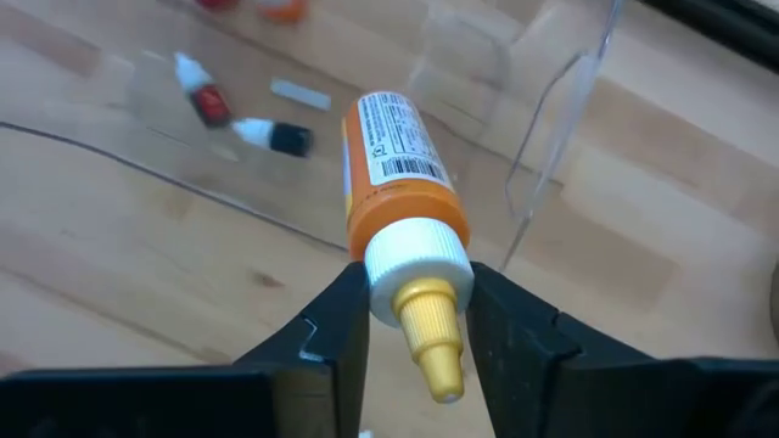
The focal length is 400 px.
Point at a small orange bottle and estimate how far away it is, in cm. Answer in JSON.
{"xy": [407, 224], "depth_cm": 10.0}
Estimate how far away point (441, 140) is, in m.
0.265
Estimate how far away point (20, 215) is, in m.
0.267
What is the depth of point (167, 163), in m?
0.264
